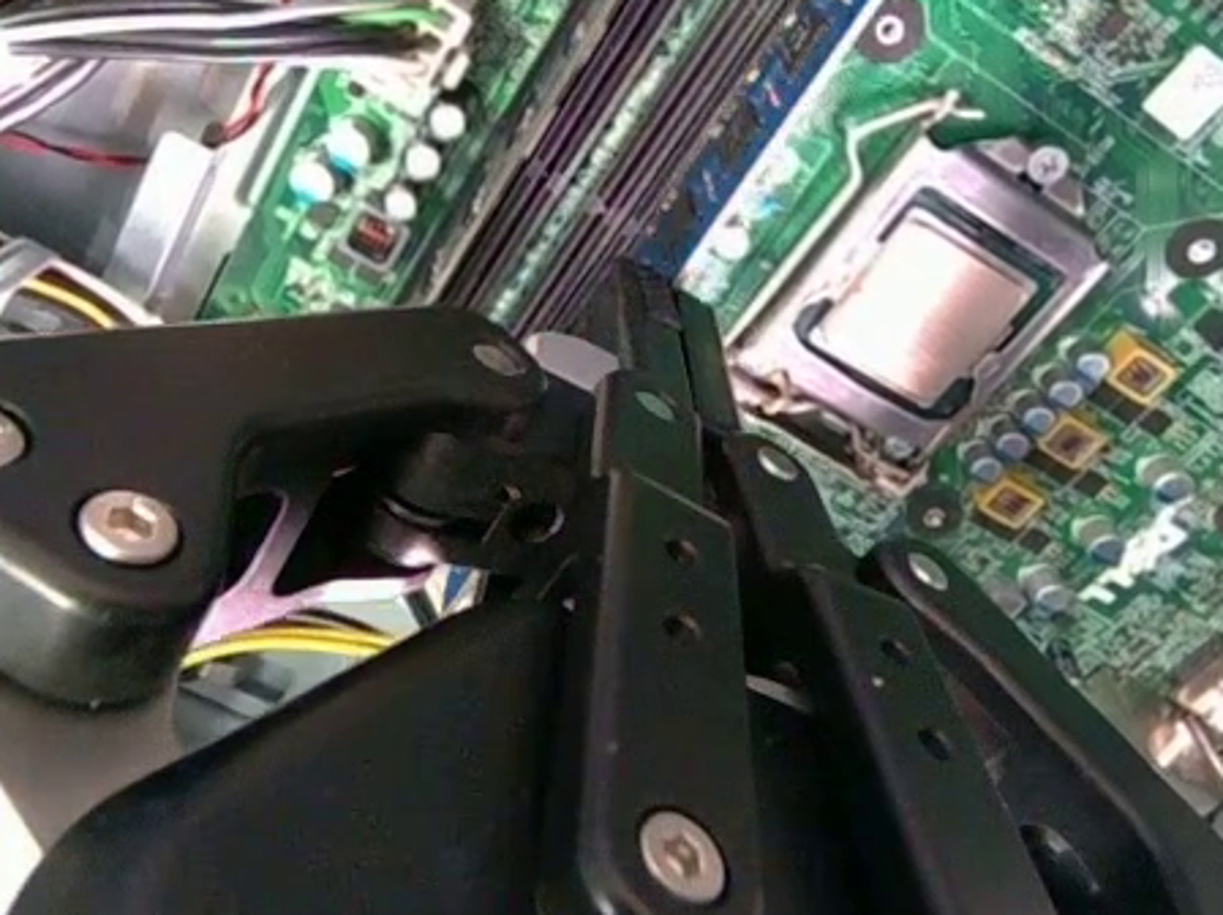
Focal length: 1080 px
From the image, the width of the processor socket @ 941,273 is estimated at 5.8 centimeters.
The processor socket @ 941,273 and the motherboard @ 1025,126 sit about 2.9 centimeters from each other.
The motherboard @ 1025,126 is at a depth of 19.1 centimeters.
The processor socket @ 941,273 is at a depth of 20.0 centimeters.
